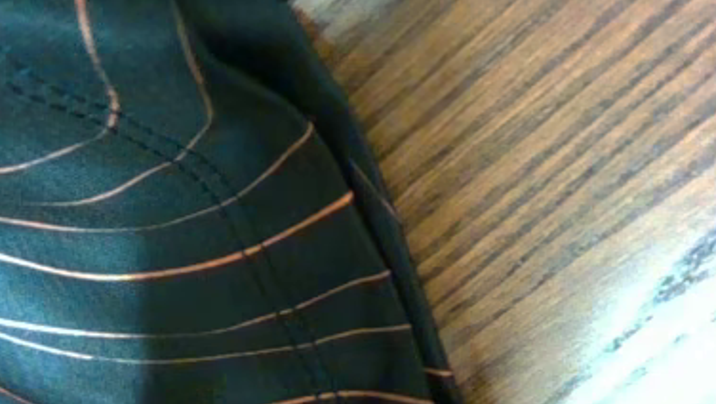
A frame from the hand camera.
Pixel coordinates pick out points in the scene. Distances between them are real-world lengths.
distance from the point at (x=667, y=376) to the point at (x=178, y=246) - 3 inches
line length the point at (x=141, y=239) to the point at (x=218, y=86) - 1 inch
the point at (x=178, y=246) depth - 3 inches
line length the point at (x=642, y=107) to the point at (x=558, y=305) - 1 inch
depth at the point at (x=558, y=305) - 4 inches
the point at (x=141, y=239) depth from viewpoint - 3 inches
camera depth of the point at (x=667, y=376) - 4 inches
